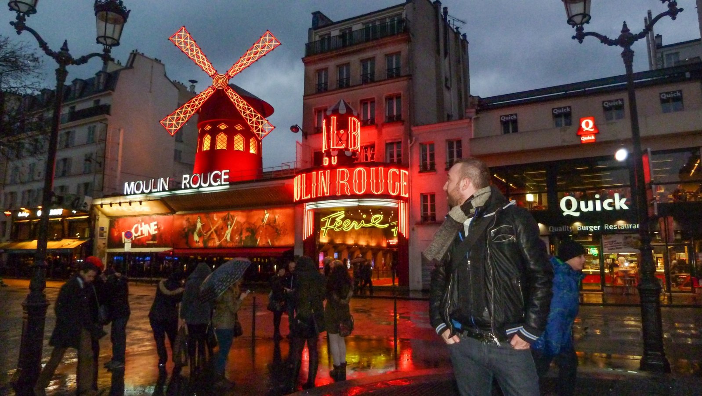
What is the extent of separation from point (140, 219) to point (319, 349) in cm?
2719

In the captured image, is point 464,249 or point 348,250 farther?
point 348,250

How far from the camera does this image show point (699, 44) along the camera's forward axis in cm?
3744

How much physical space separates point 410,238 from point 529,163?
19.7 feet

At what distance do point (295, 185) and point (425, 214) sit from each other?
6338mm

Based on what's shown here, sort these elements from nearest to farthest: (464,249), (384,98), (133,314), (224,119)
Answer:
(464,249), (133,314), (384,98), (224,119)

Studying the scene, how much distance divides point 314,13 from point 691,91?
19.0m

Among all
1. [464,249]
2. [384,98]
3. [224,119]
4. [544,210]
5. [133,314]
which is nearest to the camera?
[464,249]

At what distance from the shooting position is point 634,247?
1905 cm

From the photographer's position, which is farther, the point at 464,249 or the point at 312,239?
the point at 312,239

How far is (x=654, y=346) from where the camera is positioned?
5988mm

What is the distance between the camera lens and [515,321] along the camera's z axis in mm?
2365

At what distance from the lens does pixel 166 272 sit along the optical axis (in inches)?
1207

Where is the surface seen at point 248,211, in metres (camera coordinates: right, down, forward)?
(-5.56, 0.73, 27.02)

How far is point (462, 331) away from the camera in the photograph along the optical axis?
252 centimetres

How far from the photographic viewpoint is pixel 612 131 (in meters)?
18.9

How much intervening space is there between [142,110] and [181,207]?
9977 millimetres

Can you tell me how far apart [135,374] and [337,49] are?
866 inches

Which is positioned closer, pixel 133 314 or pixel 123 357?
pixel 123 357

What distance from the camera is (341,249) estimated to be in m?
26.0

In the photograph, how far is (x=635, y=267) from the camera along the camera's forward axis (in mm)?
19156

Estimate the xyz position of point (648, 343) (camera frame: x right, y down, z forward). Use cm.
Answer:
(360, 176, 604)

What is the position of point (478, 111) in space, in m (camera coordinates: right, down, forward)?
(5.59, -3.76, 21.86)
